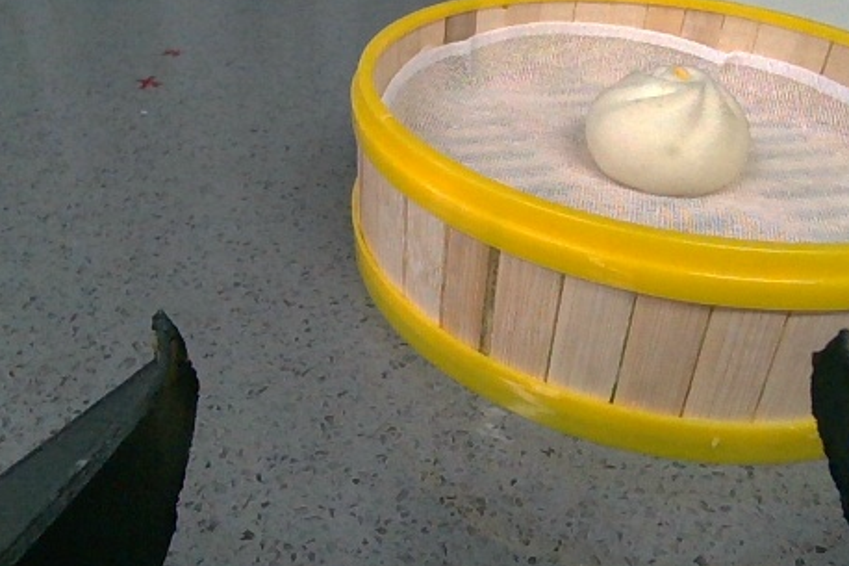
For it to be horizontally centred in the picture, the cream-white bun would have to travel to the left.
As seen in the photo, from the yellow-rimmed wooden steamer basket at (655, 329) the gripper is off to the left.
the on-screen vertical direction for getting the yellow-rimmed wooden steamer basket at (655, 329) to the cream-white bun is up
